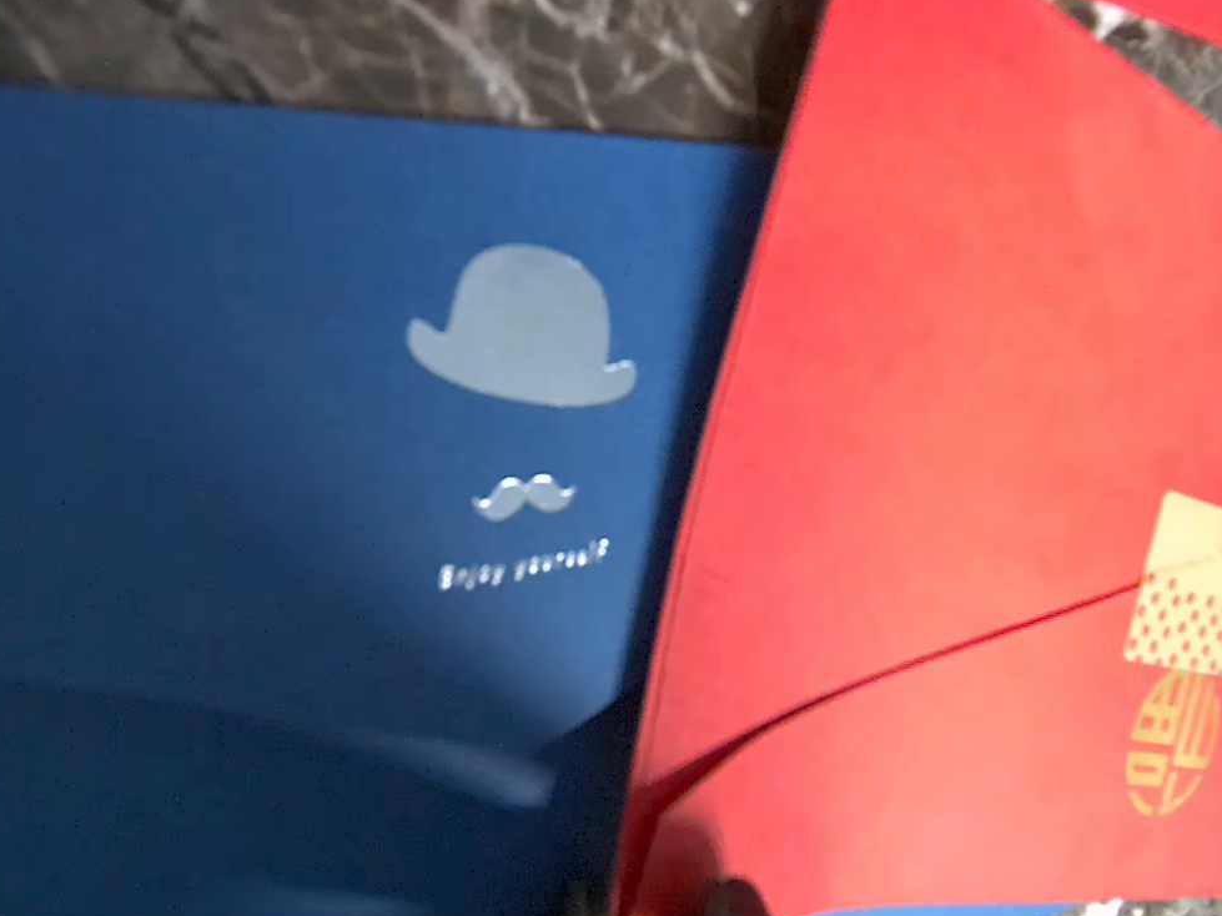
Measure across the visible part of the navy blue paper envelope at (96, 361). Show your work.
Actual size ~ 4.5 cm
Endpoints: (70, 686), (118, 98)
Apparent size = sqrt((118 - 70)**2 + (686 - 98)**2) = 590 px
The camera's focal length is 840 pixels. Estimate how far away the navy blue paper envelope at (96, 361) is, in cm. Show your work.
Distance from the camera = focal length * actual size / apparent size = 840 * 4.5 / 590 = 6.4 cm
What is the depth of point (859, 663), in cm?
10.7
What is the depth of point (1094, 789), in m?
0.135
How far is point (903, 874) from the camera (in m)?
0.117
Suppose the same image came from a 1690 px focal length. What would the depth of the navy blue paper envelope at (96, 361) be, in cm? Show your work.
Distance from the camera = focal length * actual size / apparent size = 1690 * 4.5 / 590 = 12.9 cm
